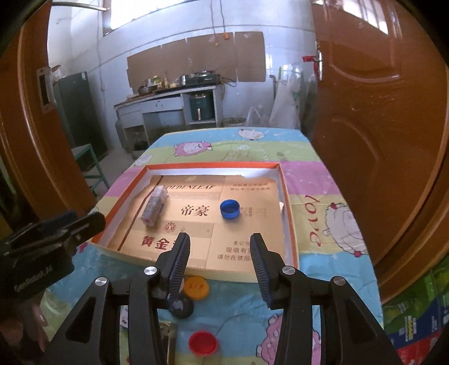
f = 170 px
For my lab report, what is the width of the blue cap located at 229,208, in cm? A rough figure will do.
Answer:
about 3cm
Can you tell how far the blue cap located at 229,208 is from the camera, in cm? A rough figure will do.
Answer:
about 27cm
